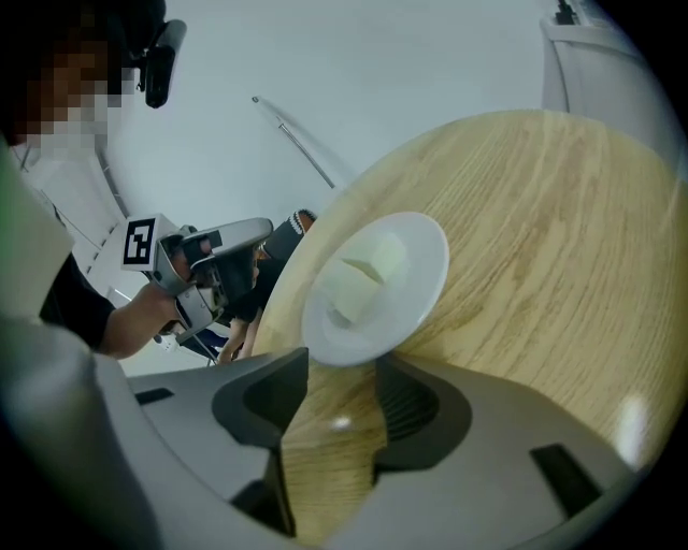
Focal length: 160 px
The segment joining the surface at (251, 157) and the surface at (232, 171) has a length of 170 mm.
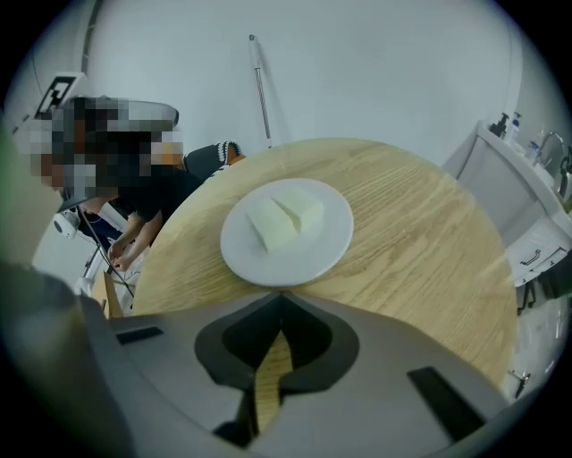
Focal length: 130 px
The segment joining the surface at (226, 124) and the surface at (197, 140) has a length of 334 mm.
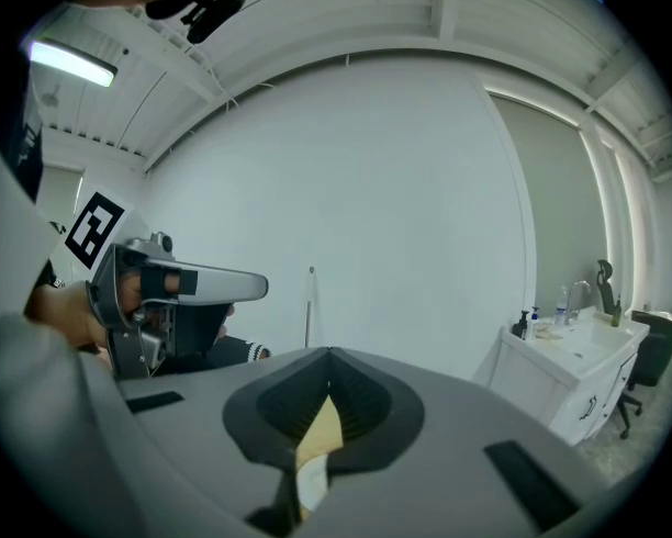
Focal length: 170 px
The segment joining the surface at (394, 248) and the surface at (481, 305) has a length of 518 mm.
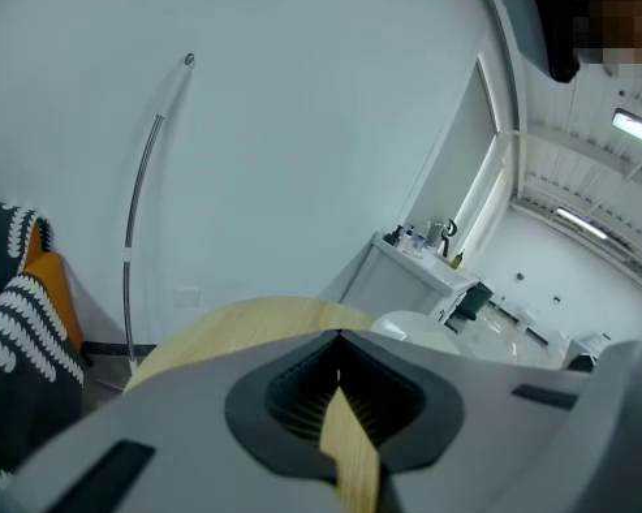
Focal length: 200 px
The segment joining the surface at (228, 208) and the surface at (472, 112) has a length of 1758 mm.
